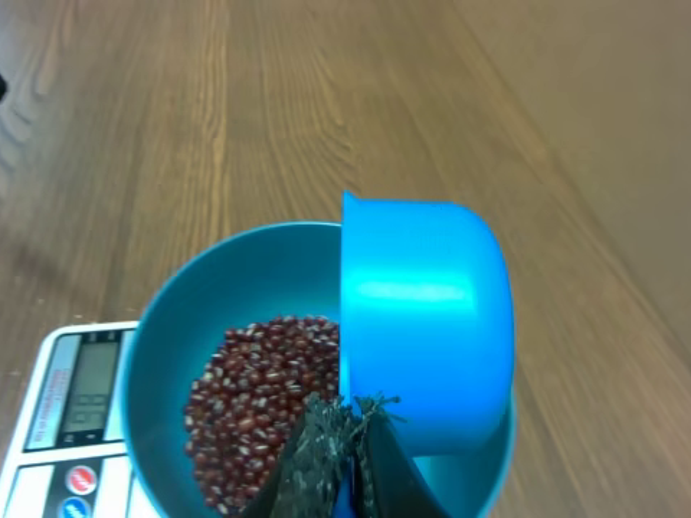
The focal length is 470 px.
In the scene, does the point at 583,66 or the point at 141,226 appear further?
the point at 583,66

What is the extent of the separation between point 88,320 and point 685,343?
461mm

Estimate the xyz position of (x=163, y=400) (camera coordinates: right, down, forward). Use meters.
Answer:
(-0.080, 0.063, 0.208)

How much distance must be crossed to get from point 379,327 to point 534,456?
0.837ft

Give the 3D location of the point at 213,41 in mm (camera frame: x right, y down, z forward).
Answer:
(-156, -259, 556)

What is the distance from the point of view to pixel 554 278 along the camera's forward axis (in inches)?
16.19

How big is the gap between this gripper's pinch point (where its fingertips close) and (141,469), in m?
0.109

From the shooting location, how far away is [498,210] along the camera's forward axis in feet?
1.500

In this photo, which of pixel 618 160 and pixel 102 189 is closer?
pixel 102 189

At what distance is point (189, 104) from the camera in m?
0.467

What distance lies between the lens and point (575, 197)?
0.498 metres

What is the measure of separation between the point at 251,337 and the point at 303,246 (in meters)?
0.057

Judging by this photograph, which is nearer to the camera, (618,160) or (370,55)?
(618,160)

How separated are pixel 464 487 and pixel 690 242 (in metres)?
0.321

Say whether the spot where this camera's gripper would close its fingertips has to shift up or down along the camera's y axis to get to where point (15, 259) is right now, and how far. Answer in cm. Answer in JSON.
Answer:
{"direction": "up", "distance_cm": 3.4}

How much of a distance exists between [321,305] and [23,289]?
0.196m

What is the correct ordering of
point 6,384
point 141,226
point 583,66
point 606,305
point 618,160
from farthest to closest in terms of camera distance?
point 583,66 → point 618,160 → point 606,305 → point 141,226 → point 6,384

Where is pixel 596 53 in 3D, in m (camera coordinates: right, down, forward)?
(0.262, -0.214, 0.475)

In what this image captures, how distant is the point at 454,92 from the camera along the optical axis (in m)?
0.595

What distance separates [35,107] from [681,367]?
59.9cm

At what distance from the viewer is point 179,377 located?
0.736 feet

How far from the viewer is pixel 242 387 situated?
0.235 metres

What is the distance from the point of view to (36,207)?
35.0 centimetres

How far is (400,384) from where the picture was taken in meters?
0.104

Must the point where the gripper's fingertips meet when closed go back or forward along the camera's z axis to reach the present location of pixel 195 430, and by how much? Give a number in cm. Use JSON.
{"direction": "forward", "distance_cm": 12.5}

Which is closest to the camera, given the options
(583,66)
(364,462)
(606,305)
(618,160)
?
(364,462)

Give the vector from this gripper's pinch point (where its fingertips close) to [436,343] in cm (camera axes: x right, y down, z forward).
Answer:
(1.8, -1.6, 0.9)
